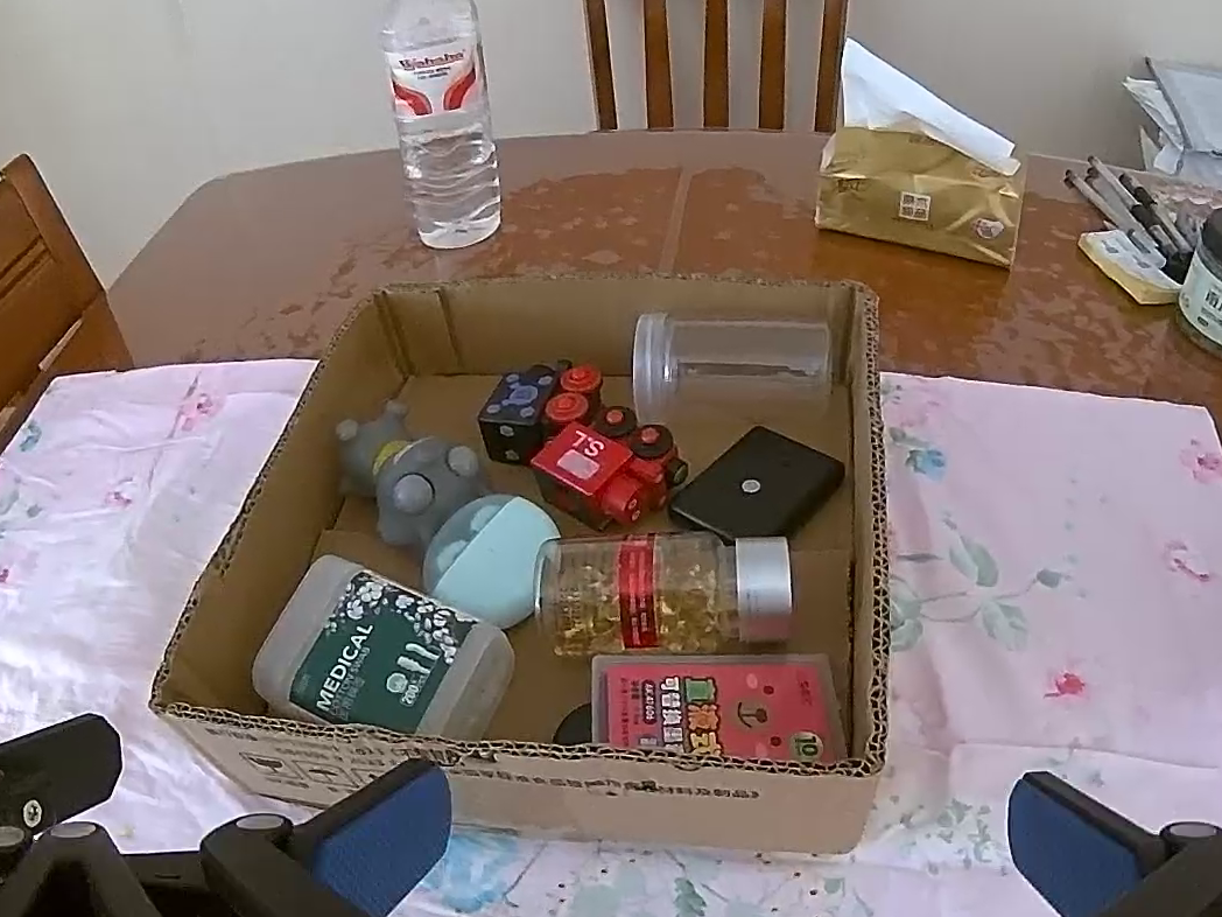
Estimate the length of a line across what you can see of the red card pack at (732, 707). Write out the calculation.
Real span ≈ 8.5 cm
Edges: (594, 705), (836, 709)
Span in the image = √((836 − 594)² + (709 − 705)²) = 242 px
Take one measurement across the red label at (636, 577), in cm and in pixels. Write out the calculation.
Real span ≈ 4.0 cm
Edges: (635, 536), (638, 649)
Span in the image = √((638 − 635)² + (649 − 536)²) = 113 px
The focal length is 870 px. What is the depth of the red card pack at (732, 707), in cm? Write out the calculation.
Depth = focal length × real span ÷ span in the image = 870 × 8.5 ÷ 242 = 30.6 cm
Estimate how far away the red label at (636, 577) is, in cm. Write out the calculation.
Depth = focal length × real span ÷ span in the image = 870 × 4.0 ÷ 113 = 30.8 cm
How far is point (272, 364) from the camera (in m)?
0.461
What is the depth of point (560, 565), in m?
0.306
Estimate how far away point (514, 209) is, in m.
0.565
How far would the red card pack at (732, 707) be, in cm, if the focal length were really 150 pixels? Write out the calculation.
Depth = focal length × real span ÷ span in the image = 150 × 8.5 ÷ 242 = 5.3 cm
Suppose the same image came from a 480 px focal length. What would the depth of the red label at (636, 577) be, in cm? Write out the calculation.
Depth = focal length × real span ÷ span in the image = 480 × 4.0 ÷ 113 = 17.0 cm
